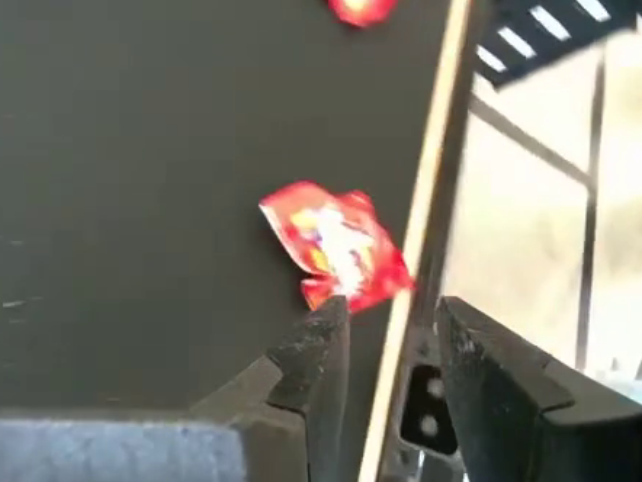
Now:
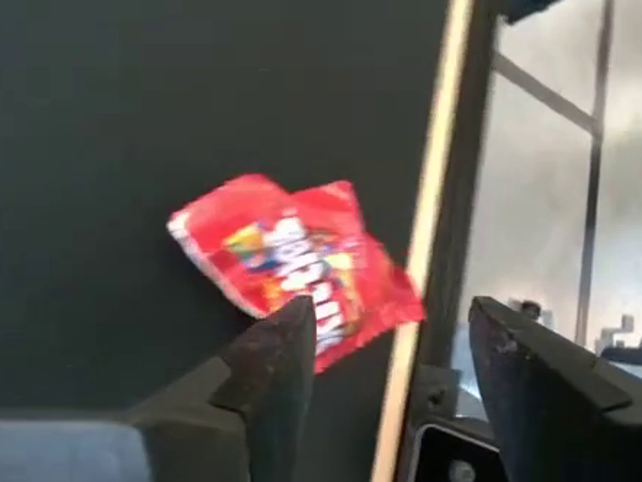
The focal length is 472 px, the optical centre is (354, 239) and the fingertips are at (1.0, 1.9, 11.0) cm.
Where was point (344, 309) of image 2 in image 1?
[363, 273]
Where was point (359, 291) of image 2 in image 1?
[372, 262]
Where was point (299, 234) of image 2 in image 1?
[337, 221]
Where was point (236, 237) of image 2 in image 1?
[299, 218]
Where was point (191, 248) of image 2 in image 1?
[273, 222]
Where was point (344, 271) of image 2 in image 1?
[364, 247]
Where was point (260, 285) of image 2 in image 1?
[312, 251]
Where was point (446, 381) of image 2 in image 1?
[429, 338]
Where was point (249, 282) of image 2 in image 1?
[305, 248]
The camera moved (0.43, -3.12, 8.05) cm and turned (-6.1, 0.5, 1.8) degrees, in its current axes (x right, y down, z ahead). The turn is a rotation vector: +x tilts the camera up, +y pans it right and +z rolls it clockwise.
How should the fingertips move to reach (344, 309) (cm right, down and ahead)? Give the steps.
Match in image 1: (363, 273)
Lens distortion: small
Corrected for the turn = (363, 273) rotated by (6.1, -0.5, -1.8) degrees = (359, 222)
Disparity in y = 222 - 309 = -87 px
Pixels from centre = 222 - 239 = -17 px
Depth = (focal length * move down - pixels from centre * move ahead) / disparity = (472 * (-3.12) - (-17) * 8.05) / (-87) = (-1472.64 - (-136.85)) / (-87) = -1335.79 / (-87) = 15.4 cm
Right of the camera = (x - centre x) * depth / focal length = (344 - 354) * 15.4 / 472 = -0.3 cm
Down from the camera = (y - centre y) * depth / focal length = (309 - 239) * 15.4 / 472 = 2.3 cm
Offset = (right, down, depth) - fingertips = (-0.3, 2.3, 15.4) - (1.0, 1.9, 11.0) = (-1.3, 0.4, 4.4) cm
Would closing now pinch that exact spot? no
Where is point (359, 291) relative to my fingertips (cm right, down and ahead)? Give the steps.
Match in image 1: (372, 262)
Lens distortion: small
Corrected for the turn = (372, 262) rotated by (6.1, -0.5, -1.8) degrees = (368, 211)
Disparity in y = 211 - 291 = -80 px
Pixels from centre = 211 - 239 = -28 px
Depth = (focal length * move down - pixels from centre * move ahead) / disparity = (472 * (-3.12) - (-28) * 8.05) / (-80) = (-1472.64 - (-225.4)) / (-80) = -1247.24 / (-80) = 15.6 cm
Right of the camera = (x - centre x) * depth / focal length = (359 - 354) * 15.6 / 472 = 0.2 cm
Down from the camera = (y - centre y) * depth / focal length = (291 - 239) * 15.6 / 472 = 1.7 cm
Offset = (right, down, depth) - fingertips = (0.2, 1.7, 15.6) - (1.0, 1.9, 11.0) = (-0.8, -0.2, 4.6) cm
Would closing now pinch that exact spot? no
